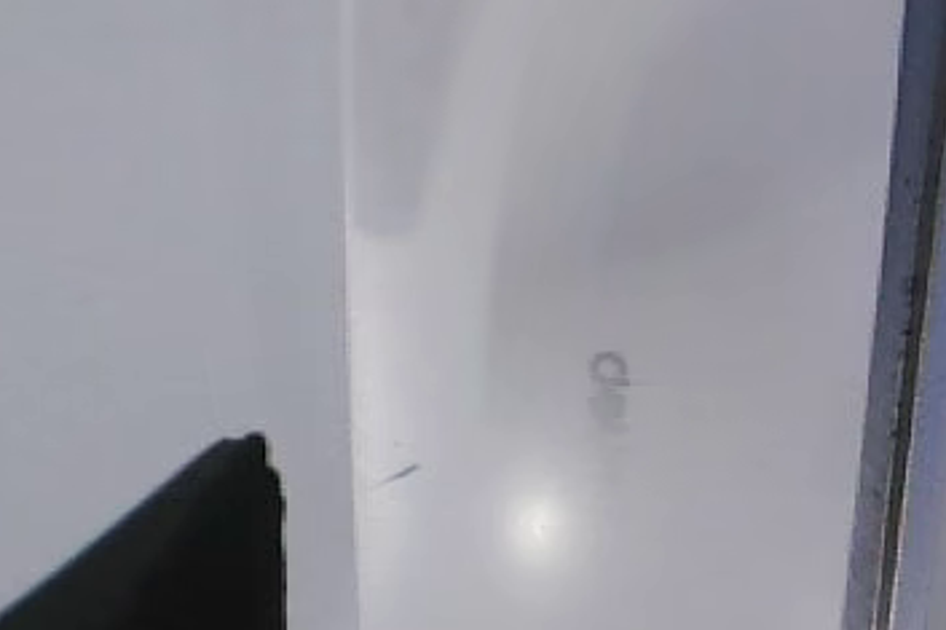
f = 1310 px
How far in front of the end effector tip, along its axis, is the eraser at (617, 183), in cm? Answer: About 4.0 cm
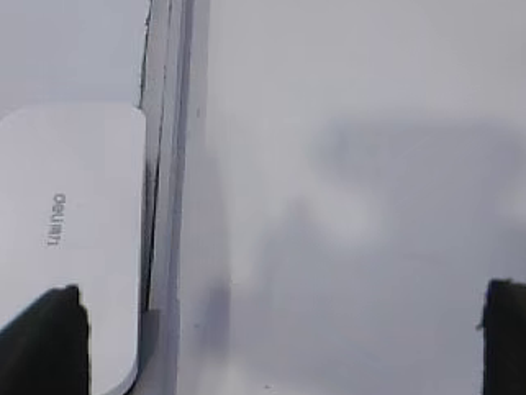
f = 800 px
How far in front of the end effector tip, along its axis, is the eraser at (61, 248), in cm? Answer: About 16.1 cm
